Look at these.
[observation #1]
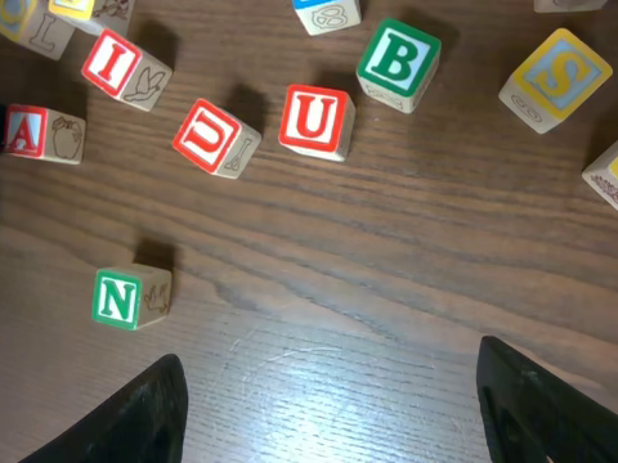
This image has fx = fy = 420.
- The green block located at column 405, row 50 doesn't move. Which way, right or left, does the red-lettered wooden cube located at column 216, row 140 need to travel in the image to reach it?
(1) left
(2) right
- 2
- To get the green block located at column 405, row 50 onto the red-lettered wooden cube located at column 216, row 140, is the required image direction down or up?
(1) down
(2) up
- 1
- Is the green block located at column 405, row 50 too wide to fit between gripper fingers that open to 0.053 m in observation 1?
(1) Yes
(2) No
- 2
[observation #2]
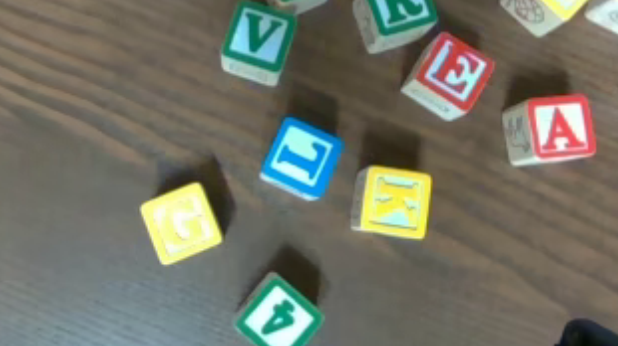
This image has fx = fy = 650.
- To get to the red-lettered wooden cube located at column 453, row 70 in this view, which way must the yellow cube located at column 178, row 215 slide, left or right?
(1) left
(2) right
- 2
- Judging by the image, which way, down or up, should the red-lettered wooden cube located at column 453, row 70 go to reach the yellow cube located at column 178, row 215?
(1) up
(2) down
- 2
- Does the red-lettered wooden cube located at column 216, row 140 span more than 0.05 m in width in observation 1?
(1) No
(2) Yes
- 1
